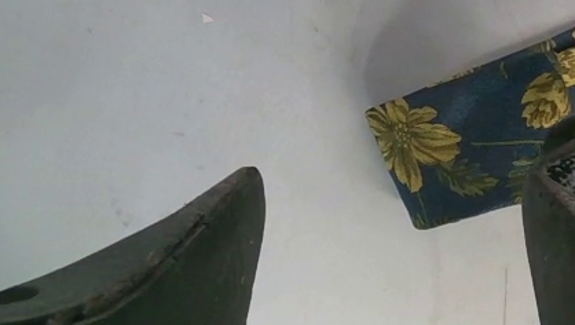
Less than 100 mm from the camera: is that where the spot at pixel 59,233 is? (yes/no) No.
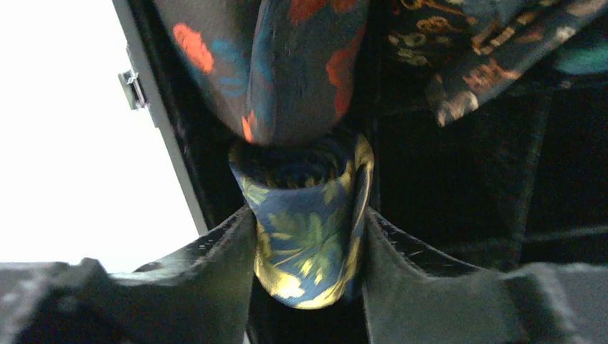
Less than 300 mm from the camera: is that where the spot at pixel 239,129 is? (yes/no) Yes.
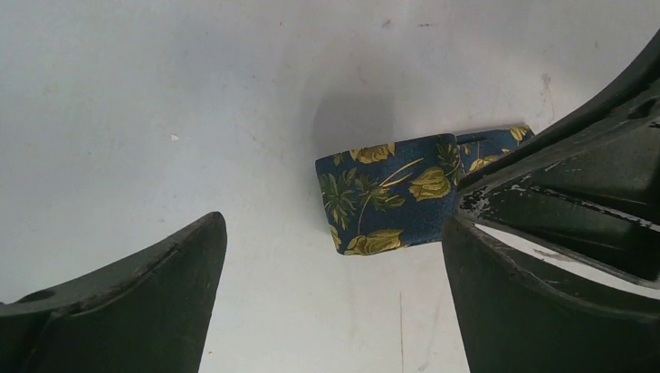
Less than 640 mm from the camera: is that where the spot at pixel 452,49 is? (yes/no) Yes.
